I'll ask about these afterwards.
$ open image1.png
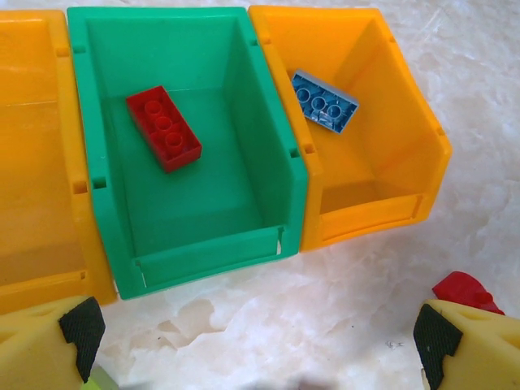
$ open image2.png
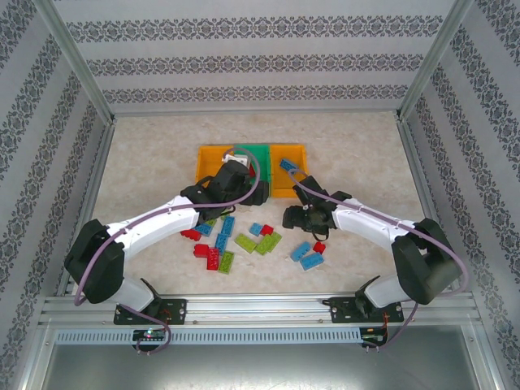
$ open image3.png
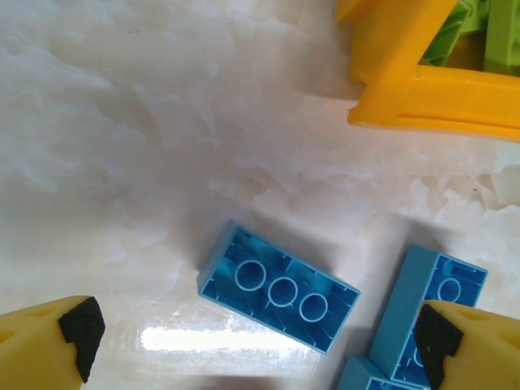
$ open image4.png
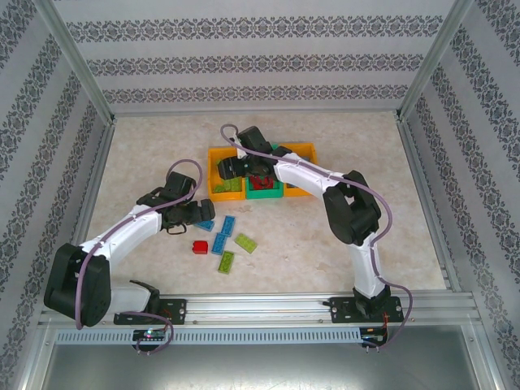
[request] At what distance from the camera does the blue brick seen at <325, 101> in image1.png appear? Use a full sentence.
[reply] The scene depth at the blue brick seen at <325, 101> in image1.png is 28.7 cm.
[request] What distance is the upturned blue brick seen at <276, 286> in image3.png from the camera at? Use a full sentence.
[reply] Seen from the camera, the upturned blue brick seen at <276, 286> in image3.png lies at a depth of 14.0 cm.
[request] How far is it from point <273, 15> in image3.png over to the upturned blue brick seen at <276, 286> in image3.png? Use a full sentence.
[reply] A straight line from point <273, 15> in image3.png to the upturned blue brick seen at <276, 286> in image3.png would be 12.2 cm long.
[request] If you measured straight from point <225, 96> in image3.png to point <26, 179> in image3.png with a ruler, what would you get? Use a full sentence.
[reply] The direct distance between point <225, 96> in image3.png and point <26, 179> in image3.png works out to 9.0 cm.
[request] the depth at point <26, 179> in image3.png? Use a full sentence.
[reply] Measured from the camera, point <26, 179> in image3.png is 12.9 cm away.
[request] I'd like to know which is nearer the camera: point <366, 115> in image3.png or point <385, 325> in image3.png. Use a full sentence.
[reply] Of point <366, 115> in image3.png and point <385, 325> in image3.png, the camera is closer to point <366, 115> in image3.png.
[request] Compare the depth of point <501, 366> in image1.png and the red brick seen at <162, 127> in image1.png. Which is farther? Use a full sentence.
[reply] Between point <501, 366> in image1.png and the red brick seen at <162, 127> in image1.png, the object deeper in the scene is the red brick seen at <162, 127> in image1.png.
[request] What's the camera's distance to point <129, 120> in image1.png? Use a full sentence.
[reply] The z-distance from the camera to point <129, 120> in image1.png is 26.3 cm.
